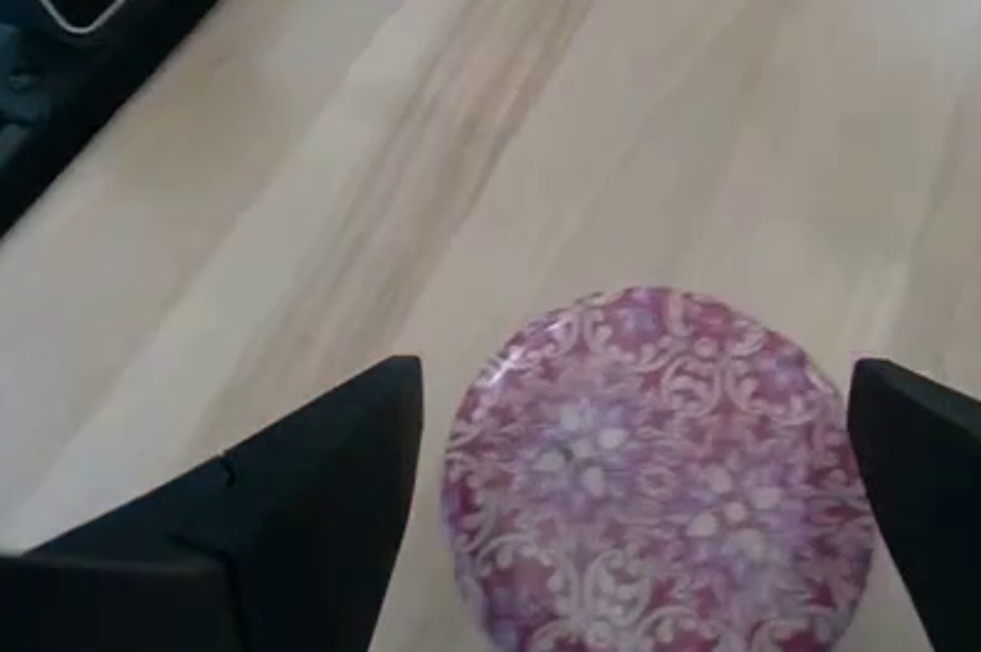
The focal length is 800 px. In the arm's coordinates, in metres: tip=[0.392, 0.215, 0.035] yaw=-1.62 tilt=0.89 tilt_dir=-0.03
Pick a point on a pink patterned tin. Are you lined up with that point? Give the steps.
Pink patterned tin: at (648, 470)
Spot straight below the gripper: (646, 393)
Offset right in the picture ~ 0.000 m
Offset up in the picture ~ -0.011 m
Picture right, in the arm's axes = (cos(yaw), sin(yaw)) = (cos(-1.62), sin(-1.62)) = (-0.049, -0.999)
Picture up, in the arm's axes = (-sin(yaw), cos(yaw)) = (0.999, -0.049)
Move = offset right * picture right + offset up * picture up = 0.000 * (-0.049, -0.999) + (-0.011) * (0.999, -0.049) = (-0.011, 0.001) m
New position = tip + move = (0.392, 0.215) + (-0.011, 0.001) = (0.381, 0.216) m
Length of the move = sqrt((-0.011)**2 + 0.001**2) = 0.011 m
Lined up (within 0.02 m)? 0.011 < 0.02, so yes
